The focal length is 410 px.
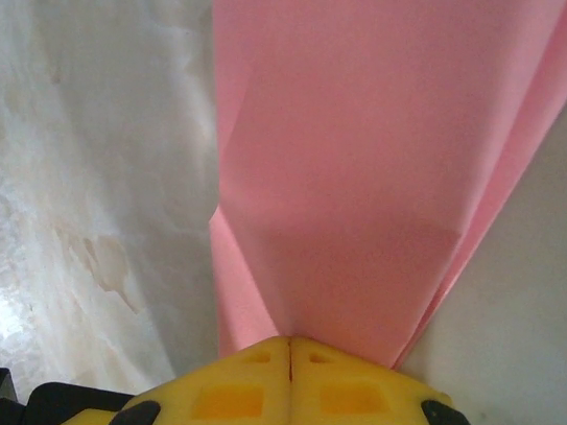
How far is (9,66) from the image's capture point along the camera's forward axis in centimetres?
20.1

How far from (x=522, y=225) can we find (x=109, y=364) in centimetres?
18.9

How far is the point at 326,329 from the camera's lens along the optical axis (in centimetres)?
8.6

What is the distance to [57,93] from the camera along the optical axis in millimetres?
165

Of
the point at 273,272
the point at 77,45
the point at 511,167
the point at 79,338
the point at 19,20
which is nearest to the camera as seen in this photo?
the point at 511,167

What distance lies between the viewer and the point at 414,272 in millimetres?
69

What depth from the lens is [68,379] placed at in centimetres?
24.9

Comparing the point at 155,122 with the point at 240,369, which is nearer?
the point at 240,369

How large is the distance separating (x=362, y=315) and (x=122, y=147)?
3.84 inches

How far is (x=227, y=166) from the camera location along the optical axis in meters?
0.097

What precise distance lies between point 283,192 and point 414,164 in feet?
0.096

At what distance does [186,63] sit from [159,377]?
0.374ft

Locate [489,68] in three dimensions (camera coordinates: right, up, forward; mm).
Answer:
(28, 20, 55)

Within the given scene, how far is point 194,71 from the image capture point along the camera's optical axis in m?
0.100

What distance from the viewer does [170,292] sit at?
0.133m

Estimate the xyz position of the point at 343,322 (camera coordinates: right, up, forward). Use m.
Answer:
(0.012, -0.022, 0.082)

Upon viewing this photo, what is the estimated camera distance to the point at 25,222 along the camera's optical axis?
0.799 feet

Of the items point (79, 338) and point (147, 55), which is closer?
point (147, 55)

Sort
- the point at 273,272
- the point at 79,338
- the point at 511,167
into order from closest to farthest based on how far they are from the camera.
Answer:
the point at 511,167 < the point at 273,272 < the point at 79,338

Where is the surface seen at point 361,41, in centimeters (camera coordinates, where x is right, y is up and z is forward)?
(1.3, 2.8, 6.7)

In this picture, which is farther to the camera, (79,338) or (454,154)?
(79,338)

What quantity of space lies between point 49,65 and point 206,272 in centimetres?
11.7
